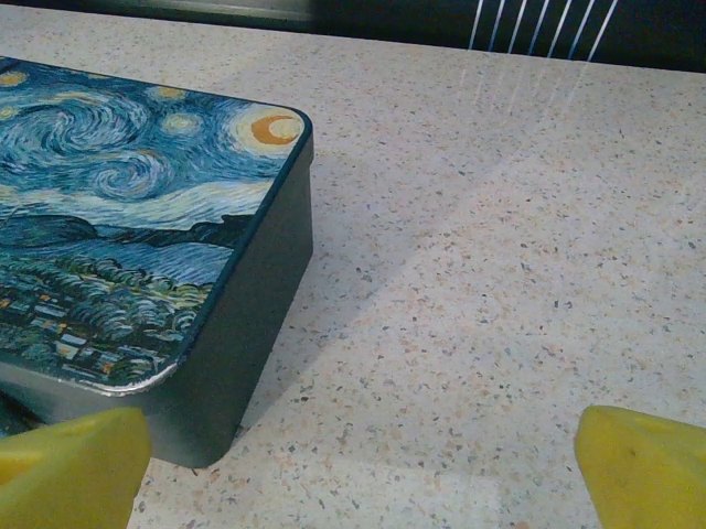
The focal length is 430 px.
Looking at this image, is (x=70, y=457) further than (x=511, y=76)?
No

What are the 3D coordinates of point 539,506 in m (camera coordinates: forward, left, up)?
(0.156, -0.067, -0.087)

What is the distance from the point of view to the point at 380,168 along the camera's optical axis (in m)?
0.28

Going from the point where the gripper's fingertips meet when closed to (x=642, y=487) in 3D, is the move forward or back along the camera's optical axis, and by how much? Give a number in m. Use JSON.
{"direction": "back", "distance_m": 0.019}

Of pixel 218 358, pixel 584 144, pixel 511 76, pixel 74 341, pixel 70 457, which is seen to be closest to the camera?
pixel 70 457

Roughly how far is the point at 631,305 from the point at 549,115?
177 millimetres

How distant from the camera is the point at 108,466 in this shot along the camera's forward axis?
8.1cm

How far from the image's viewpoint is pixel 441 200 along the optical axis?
0.26 meters

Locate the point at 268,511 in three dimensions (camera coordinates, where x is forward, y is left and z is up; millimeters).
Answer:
(151, 30, -86)

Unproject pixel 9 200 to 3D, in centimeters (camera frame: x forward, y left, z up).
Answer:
(13.7, 11.1, 2.2)

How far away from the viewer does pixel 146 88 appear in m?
0.18

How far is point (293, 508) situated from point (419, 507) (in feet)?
0.15

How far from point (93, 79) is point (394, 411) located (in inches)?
7.51

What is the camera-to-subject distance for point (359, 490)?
15.7 centimetres

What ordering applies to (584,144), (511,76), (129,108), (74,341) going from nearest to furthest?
(74,341) < (129,108) < (584,144) < (511,76)

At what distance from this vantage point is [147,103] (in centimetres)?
17.6

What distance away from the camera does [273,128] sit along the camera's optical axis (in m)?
0.17

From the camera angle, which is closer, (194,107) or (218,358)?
(218,358)

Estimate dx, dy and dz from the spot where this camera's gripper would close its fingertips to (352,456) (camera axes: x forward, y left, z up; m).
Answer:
(0.071, 0.002, -0.037)

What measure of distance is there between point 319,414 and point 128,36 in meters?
0.39

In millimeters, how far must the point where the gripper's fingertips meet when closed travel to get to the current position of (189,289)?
62

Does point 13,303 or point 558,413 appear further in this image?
point 558,413

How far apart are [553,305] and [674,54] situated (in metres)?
0.34

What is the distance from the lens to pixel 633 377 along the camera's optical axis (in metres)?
0.19

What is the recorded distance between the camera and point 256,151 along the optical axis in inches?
6.27

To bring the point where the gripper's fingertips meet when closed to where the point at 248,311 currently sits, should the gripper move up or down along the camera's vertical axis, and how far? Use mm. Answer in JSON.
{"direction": "up", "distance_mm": 20}

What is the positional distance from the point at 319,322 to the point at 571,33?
0.37 meters
